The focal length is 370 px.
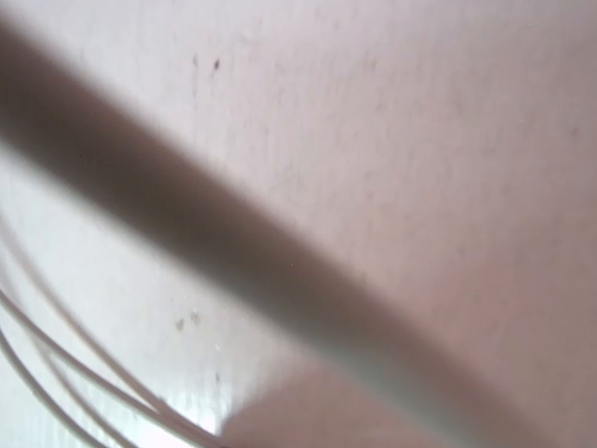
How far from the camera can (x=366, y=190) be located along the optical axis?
0.08 metres

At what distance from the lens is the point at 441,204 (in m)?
0.08

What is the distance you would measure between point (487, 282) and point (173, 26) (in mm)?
88

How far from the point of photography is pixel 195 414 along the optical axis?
92mm

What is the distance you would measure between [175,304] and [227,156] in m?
0.04

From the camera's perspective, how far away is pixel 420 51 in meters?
0.08

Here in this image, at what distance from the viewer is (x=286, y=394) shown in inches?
3.42

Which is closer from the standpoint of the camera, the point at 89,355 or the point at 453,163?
the point at 453,163

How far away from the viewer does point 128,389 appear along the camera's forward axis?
0.319ft

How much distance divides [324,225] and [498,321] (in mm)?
36

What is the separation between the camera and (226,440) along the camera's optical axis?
0.09 m

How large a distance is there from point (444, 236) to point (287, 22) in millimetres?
53

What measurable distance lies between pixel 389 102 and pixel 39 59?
0.10 metres

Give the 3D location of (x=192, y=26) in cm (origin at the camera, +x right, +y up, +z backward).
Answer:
(-2.6, 4.4, -8.9)

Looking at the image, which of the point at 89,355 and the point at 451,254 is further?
the point at 89,355

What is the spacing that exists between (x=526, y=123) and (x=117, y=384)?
11.3 centimetres

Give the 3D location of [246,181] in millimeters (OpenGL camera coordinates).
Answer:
(-13, 9, -87)

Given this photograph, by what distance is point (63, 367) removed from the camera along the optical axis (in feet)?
0.34

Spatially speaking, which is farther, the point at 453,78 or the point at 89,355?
the point at 89,355

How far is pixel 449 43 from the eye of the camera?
3.08 inches

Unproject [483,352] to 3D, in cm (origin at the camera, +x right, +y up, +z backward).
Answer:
(3.4, -2.4, -7.8)
